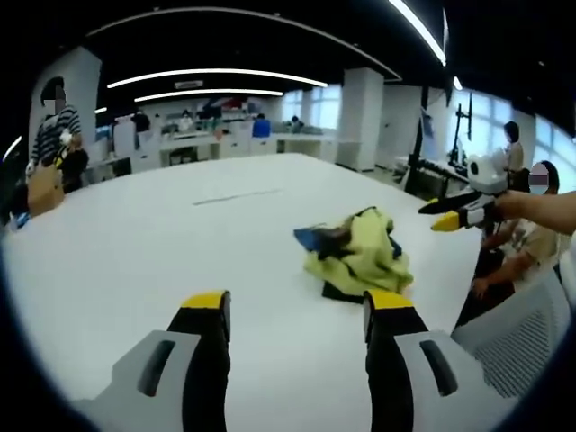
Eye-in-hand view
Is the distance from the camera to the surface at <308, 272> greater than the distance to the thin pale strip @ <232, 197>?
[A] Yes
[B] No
B
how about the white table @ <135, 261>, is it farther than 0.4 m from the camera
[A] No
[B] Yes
A
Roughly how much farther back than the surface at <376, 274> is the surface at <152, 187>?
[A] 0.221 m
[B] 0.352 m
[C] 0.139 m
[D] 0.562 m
B
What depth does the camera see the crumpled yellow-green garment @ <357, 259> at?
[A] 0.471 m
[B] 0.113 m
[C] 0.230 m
C
